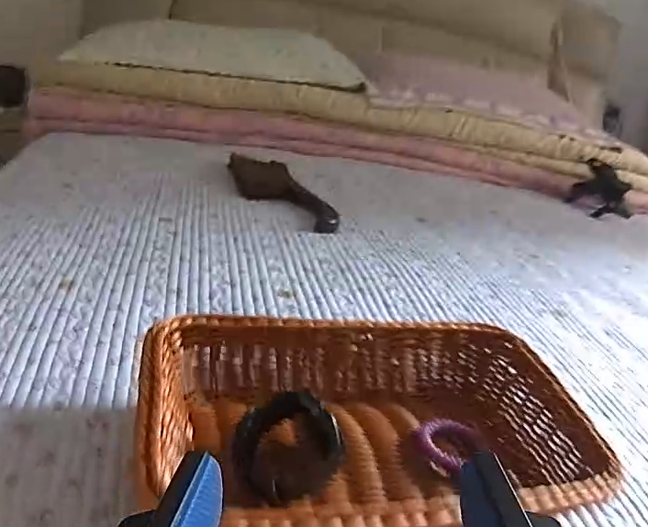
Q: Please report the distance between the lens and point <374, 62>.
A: Approximately 1.38m.
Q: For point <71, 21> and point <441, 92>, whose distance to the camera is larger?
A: My answer is point <71, 21>.
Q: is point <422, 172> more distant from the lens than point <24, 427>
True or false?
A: true
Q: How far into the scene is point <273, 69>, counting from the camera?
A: Roughly 1.24m from the viewpoint.
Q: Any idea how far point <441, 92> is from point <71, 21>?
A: Looks like 1.27m.
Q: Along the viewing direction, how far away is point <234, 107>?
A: Approximately 1.21m.
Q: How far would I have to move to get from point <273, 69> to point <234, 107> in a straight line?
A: Straight line: 0.14m.
